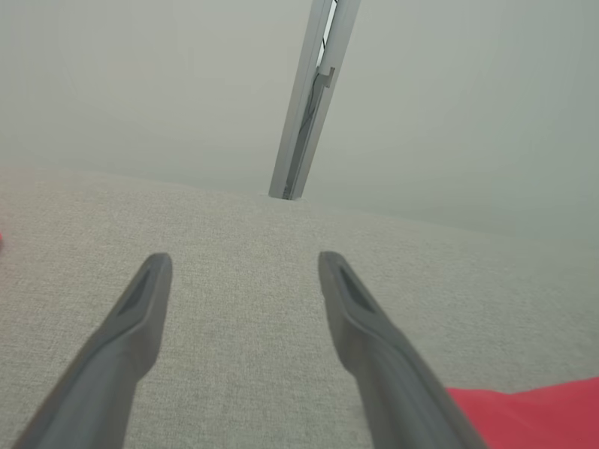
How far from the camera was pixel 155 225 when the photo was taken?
1.102 feet

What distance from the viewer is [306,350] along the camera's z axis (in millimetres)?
248

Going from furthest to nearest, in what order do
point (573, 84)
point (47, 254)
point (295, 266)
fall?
point (573, 84)
point (295, 266)
point (47, 254)

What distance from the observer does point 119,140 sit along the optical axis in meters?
0.649

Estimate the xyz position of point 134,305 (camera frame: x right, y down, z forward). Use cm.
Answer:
(-3.7, 1.8, 8.0)

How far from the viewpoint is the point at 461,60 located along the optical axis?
2.237ft

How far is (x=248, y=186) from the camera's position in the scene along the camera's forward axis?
0.735 m

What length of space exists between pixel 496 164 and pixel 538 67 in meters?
0.187

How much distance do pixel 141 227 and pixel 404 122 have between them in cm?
55.7

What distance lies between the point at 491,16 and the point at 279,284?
63.0cm

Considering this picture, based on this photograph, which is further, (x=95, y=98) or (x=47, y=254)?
(x=95, y=98)

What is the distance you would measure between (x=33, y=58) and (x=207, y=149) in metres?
0.328

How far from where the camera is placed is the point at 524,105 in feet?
2.414

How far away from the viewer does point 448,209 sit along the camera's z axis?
2.732 ft

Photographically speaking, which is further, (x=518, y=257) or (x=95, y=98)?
(x=95, y=98)

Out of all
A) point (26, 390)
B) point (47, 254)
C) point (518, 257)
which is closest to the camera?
point (26, 390)

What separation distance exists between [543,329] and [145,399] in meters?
0.322

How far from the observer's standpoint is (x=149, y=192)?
0.399m

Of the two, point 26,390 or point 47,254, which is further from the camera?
point 47,254

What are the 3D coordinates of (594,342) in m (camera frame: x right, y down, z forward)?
(0.251, 0.101, 0.348)

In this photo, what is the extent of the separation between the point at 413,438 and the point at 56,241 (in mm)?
305

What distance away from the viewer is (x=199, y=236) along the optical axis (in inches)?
13.23

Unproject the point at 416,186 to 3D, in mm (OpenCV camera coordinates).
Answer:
(234, -77, 796)
